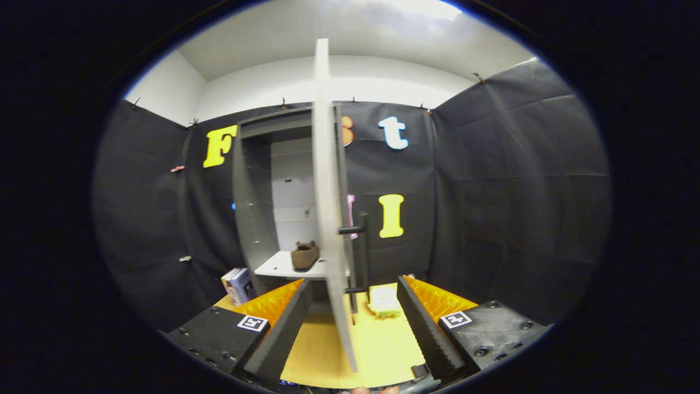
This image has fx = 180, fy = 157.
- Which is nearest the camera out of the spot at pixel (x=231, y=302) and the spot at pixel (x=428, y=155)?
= spot at pixel (x=231, y=302)
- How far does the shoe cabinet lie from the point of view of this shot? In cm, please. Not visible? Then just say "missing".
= 61
